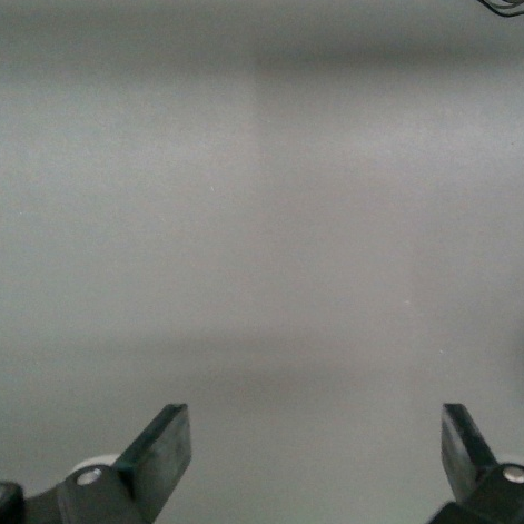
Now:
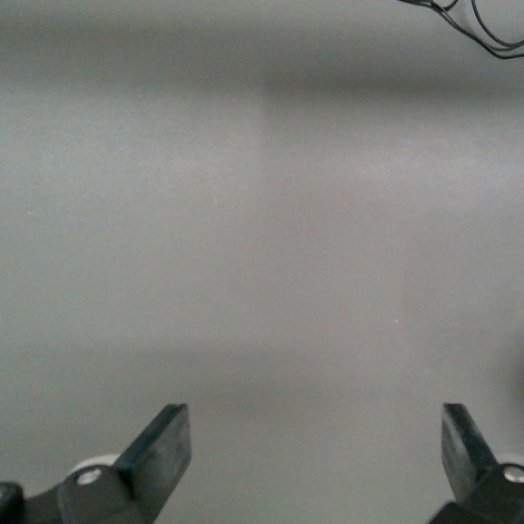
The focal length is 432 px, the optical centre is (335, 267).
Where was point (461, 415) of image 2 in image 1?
on the gripper
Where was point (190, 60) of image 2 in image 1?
[175, 41]
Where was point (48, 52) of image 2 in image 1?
[24, 42]
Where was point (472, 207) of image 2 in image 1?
[480, 178]
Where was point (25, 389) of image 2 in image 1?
[32, 394]
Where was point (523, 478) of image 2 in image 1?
on the gripper
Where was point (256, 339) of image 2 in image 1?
[263, 329]
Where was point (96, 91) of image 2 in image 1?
[78, 81]
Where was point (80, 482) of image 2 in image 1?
on the gripper
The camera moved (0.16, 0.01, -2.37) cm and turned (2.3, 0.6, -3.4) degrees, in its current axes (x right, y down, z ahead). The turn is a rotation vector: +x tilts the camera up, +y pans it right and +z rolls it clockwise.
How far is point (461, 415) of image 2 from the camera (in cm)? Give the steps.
In image 1: it moves with the camera, so can't triangulate
Depth: about 13.9 cm
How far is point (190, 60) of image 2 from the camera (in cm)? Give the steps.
In image 1: (175, 41)
Lens distortion: small
Without the rotation = (175, 41) rotated by (-2.3, -0.6, 3.4) degrees = (186, 53)
Disparity in y = 53 - 60 = -7 px, too small to triangulate
Depth: about 58.9 cm
